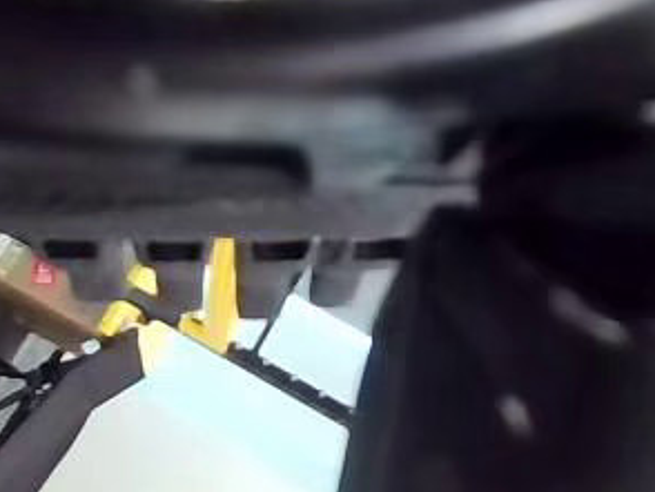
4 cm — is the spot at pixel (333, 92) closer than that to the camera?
no

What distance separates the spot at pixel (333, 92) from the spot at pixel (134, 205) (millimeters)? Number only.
30

